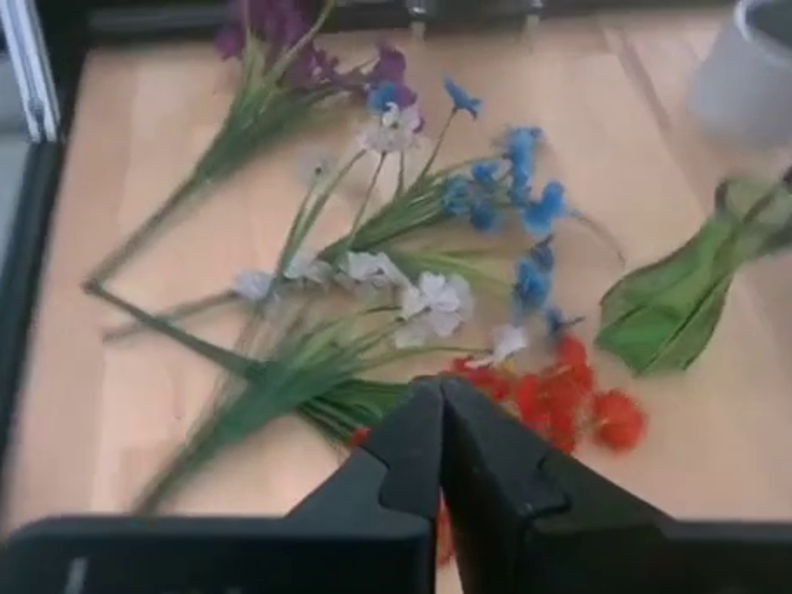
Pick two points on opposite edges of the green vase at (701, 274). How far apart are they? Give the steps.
Real size: about 12.9 cm
Edges: (620, 356), (787, 189)
Size in the image = sqrt((787 - 620)^2 + (356 - 189)^2) = 236 px
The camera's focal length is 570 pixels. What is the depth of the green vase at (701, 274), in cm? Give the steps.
Depth = focal length * real size / size in the image = 570 * 12.9 / 236 = 31.2 cm
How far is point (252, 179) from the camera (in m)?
0.415
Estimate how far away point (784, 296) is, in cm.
36.8
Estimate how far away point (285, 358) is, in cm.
32.5
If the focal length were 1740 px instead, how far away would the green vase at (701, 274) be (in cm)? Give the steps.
Depth = focal length * real size / size in the image = 1740 * 12.9 / 236 = 95.1 cm
